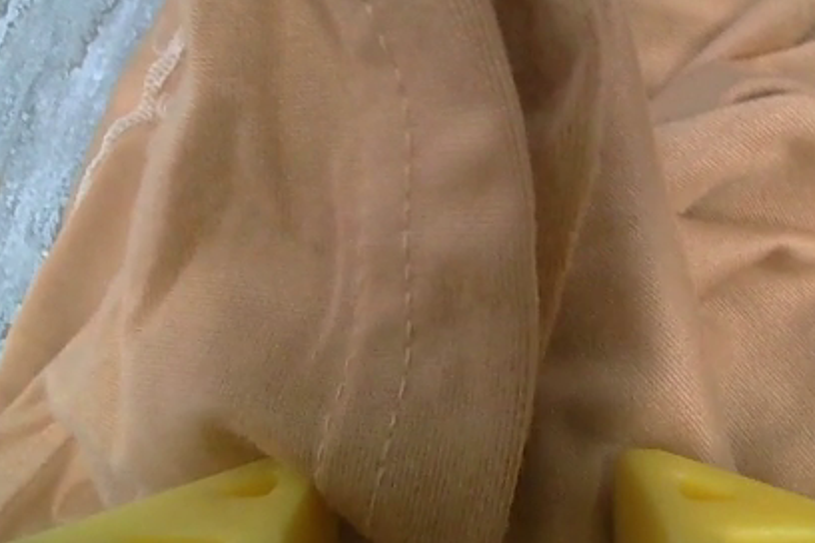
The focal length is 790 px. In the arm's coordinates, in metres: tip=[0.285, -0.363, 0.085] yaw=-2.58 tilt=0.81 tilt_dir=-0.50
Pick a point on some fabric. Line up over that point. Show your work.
Fabric: pixel (566, 120)
Going straight down, the gripper lands at: (474, 495)
Offset right in the picture ~ 0.018 m
Offset up in the picture ~ 0.040 m
Picture right, in the arm's axes = (cos(yaw), sin(yaw)) = (cos(-2.58), sin(-2.58)) = (-0.846, -0.533)
Picture up, in the arm's axes = (-sin(yaw), cos(yaw)) = (0.533, -0.846)
Move = offset right * picture right + offset up * picture up = 0.018 * (-0.846, -0.533) + 0.040 * (0.533, -0.846) = (0.006, -0.043) m
Goal = tip + move = (0.285, -0.363) + (0.006, -0.043) = (0.291, -0.406) m
Distance to move = sqrt(0.006**2 + (-0.043)**2) = 0.043 m
Lined up to begin with (within 0.02 m)? 0.043 >= 0.02, so no
